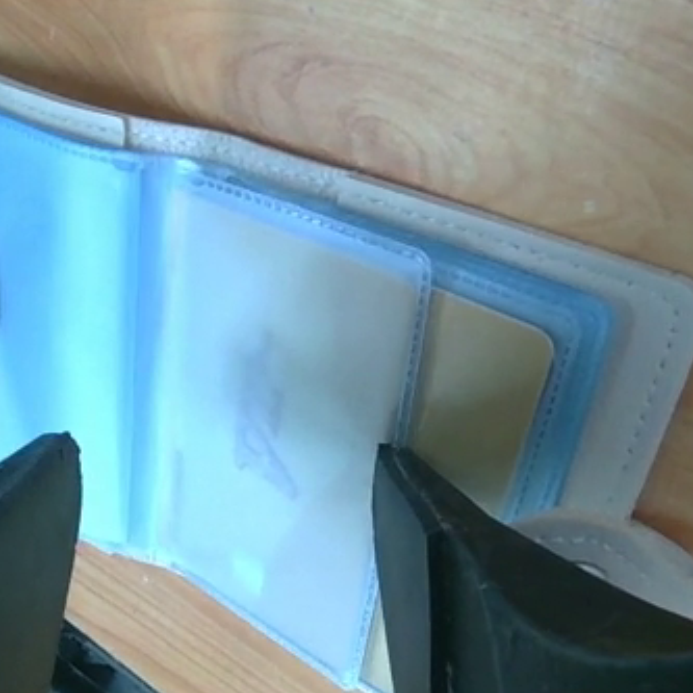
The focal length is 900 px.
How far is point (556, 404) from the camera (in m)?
0.137
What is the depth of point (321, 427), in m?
0.165
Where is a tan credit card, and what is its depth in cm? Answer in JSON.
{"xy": [490, 354], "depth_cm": 14.1}
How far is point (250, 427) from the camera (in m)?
0.175
